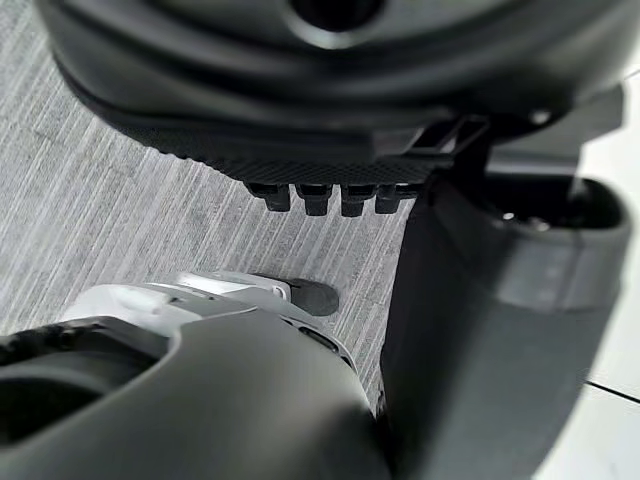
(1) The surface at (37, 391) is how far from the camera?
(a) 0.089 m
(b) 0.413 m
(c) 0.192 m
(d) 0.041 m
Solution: a
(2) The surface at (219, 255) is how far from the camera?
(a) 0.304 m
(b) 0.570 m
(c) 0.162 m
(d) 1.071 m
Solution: b
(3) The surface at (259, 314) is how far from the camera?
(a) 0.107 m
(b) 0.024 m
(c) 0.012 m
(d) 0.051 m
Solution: a
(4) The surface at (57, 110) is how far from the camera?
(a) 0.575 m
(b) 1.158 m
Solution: a
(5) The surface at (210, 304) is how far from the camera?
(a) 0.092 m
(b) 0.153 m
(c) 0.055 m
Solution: b
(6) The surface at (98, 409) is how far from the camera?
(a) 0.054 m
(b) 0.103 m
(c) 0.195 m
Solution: a
